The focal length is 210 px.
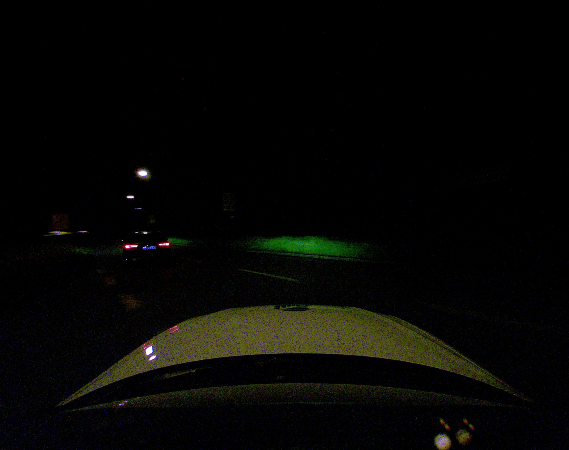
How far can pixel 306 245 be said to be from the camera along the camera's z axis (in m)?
10.6

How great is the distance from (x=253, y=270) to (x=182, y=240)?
19481 mm

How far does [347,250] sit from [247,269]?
4.32 metres

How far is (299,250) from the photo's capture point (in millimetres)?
11052

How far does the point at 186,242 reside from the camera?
866 inches

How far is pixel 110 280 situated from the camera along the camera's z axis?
273 inches

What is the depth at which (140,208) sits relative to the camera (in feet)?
197

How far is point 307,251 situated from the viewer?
10726 mm

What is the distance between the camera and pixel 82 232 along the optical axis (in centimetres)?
7402

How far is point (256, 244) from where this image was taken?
1386 cm

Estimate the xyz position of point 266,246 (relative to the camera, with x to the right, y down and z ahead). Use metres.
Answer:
(-1.36, 1.34, 12.93)

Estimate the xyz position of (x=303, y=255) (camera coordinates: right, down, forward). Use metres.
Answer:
(0.76, 1.57, 10.57)

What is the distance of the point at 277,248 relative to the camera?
1226 centimetres

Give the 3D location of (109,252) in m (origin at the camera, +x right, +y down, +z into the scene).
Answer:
(-14.77, 2.34, 17.60)
